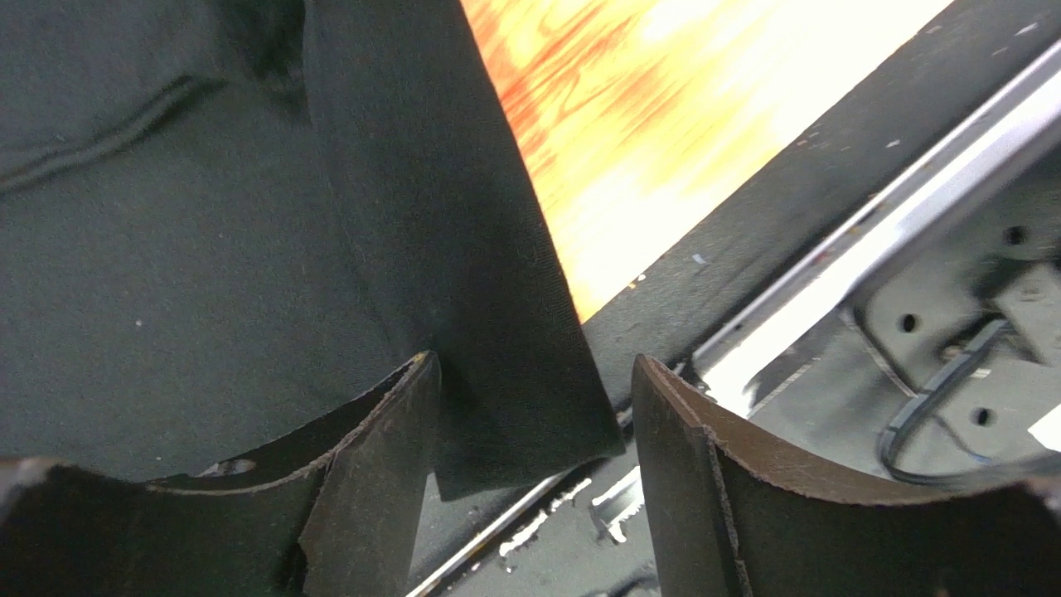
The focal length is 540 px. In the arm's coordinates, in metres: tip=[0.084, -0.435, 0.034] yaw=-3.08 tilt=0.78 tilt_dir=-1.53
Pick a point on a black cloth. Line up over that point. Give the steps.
Black cloth: pixel (274, 230)
Spot straight below the gripper: (535, 366)
Gap right in the picture ≈ -0.080 m
Gap up in the picture ≈ 0.039 m
Picture right, in the arm's axes = (cos(yaw), sin(yaw)) = (cos(-3.08), sin(-3.08)) = (-0.998, -0.062)
Picture up, in the arm's axes = (-sin(yaw), cos(yaw)) = (0.062, -0.998)
Move = gap right * picture right + gap up * picture up = -0.080 * (-0.998, -0.062) + 0.039 * (0.062, -0.998) = (0.082, -0.034) m
Target = tip + move = (0.084, -0.435) + (0.082, -0.034) = (0.166, -0.469) m
Length of the move = sqrt(0.082^2 + (-0.034)^2) = 0.089 m
Lined up before moving (within 0.02 m)? 0.089 >= 0.02, so no
